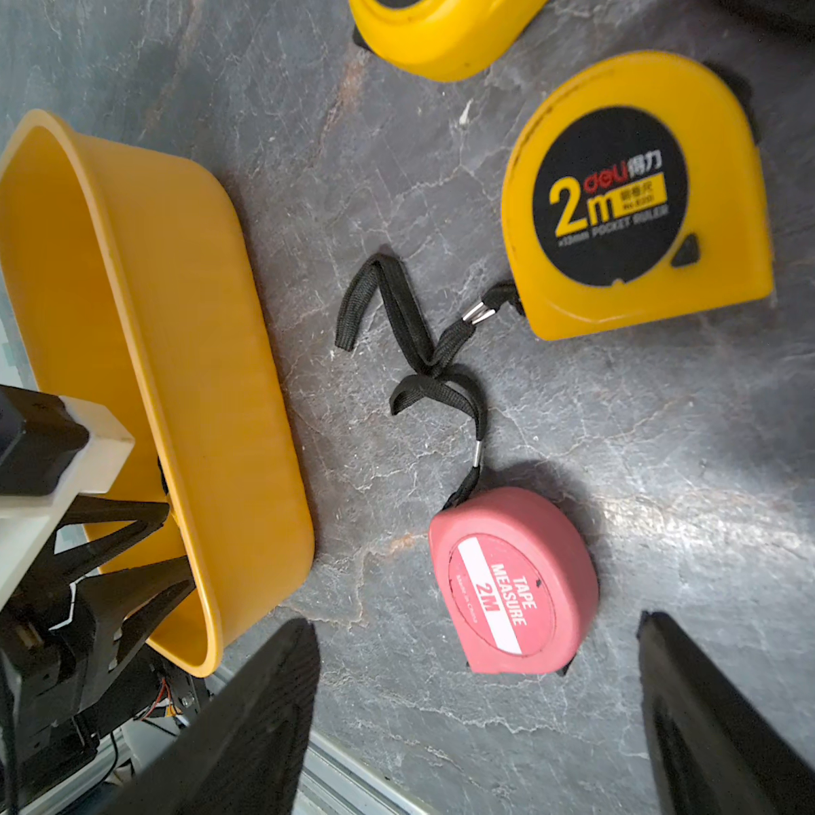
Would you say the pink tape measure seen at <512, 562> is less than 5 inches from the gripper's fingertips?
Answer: yes
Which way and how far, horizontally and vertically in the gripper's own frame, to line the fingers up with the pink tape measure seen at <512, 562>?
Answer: right by 0.5 inches / down by 1.0 inches
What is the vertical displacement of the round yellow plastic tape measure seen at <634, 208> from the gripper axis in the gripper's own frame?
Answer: up by 3.0 inches
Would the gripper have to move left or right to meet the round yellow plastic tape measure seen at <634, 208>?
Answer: right
